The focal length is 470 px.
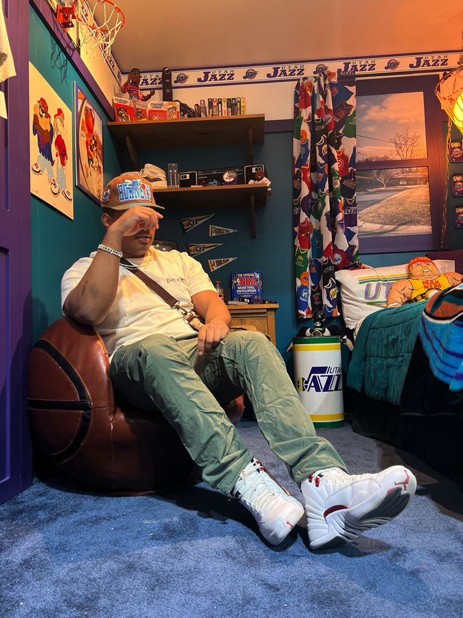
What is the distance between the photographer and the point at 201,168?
3.54 meters

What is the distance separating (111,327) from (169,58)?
267 cm

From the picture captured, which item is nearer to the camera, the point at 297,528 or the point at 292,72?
the point at 297,528

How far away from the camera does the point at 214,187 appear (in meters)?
3.16

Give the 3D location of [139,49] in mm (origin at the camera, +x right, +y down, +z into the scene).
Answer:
(-642, -1818, 3318)

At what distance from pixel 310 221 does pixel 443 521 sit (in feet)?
8.32

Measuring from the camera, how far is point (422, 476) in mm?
1645

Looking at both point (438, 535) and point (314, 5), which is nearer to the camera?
point (438, 535)

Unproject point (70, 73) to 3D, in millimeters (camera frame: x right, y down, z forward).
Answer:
(-819, -1200, 2412)

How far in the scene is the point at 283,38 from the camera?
10.7 ft

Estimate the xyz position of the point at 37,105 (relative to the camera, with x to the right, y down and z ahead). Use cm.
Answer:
(-81, -84, 197)

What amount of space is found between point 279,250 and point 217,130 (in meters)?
0.96

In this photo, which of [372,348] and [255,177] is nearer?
[372,348]

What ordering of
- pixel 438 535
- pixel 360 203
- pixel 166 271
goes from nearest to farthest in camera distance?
pixel 438 535 < pixel 166 271 < pixel 360 203

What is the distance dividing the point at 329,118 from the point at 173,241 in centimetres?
144

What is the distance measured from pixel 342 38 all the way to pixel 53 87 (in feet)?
7.00

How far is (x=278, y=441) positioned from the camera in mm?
1144

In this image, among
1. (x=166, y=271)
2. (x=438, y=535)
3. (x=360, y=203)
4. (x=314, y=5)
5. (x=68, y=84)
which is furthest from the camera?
(x=360, y=203)

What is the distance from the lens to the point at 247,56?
11.4ft

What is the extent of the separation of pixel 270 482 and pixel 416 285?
2.21m

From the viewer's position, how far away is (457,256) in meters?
3.20

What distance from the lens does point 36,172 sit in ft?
6.32

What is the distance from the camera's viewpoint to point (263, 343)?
1.33 meters
